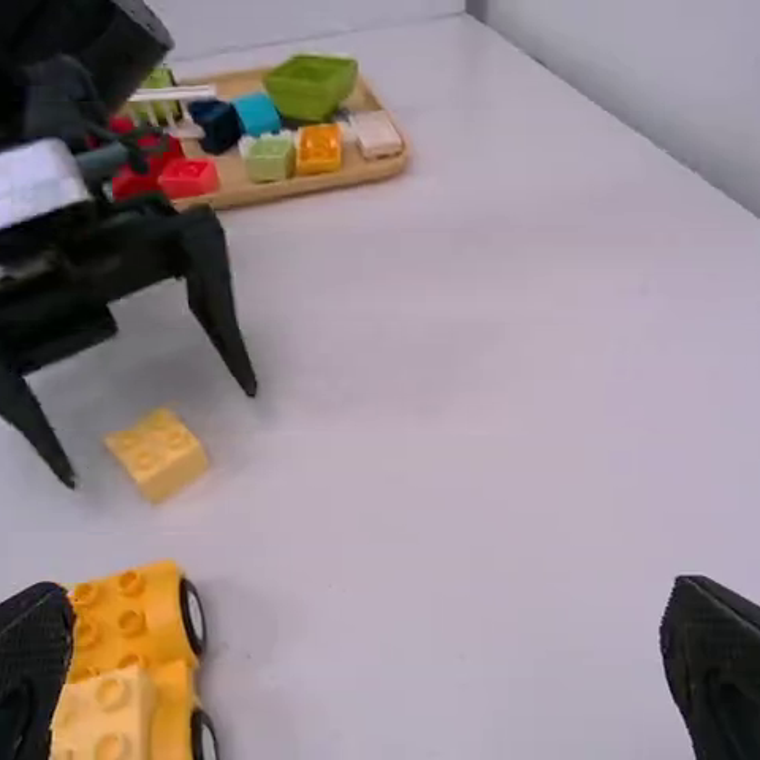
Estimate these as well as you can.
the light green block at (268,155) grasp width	0.040 m
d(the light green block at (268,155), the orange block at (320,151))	0.040 m
